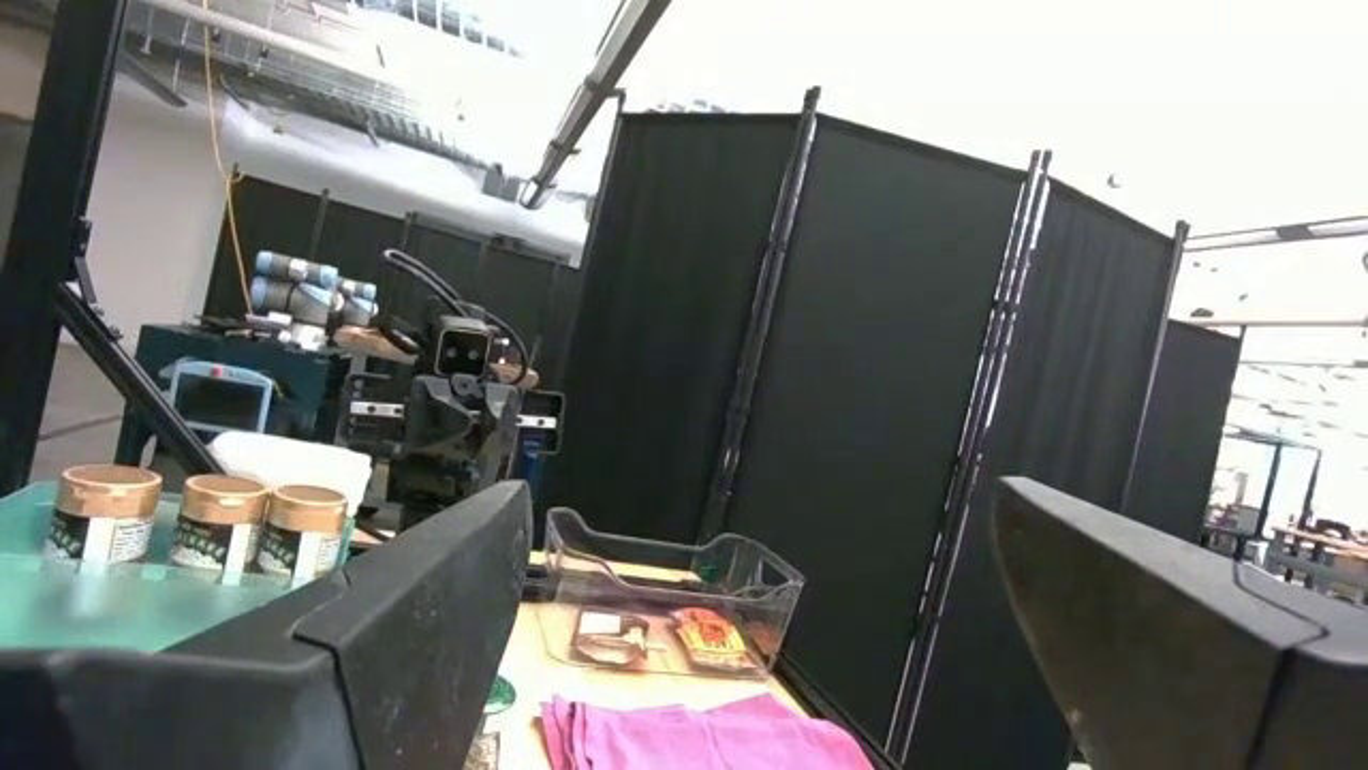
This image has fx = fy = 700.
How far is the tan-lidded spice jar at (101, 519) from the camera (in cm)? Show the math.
Real size ≈ 7.0 cm
Edge pixels: (92, 560), (114, 465)
Size in pixels = √((114 − 92)² + (560 − 465)²) = 98 px
Depth = focal length × real size ÷ size in pixels = 700 × 7.0 ÷ 98 = 50.0 cm
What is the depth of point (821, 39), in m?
3.18
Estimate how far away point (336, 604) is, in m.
0.07
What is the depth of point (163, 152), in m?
4.37
